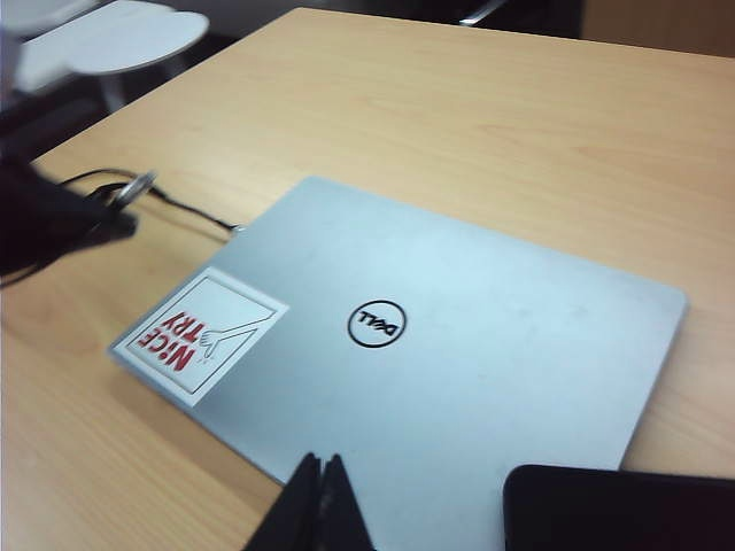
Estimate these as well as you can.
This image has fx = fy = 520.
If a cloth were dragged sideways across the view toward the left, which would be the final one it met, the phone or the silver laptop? the silver laptop
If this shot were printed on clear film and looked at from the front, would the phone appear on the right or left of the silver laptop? right
